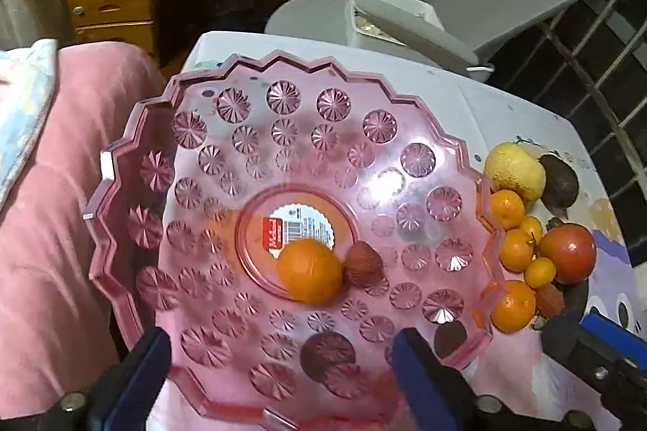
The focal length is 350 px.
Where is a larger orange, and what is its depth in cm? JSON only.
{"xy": [308, 268], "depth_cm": 20.9}
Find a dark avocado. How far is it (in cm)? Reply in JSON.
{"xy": [562, 184], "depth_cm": 29.9}
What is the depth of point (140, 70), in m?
0.538
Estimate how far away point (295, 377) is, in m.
0.187
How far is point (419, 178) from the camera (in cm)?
26.5
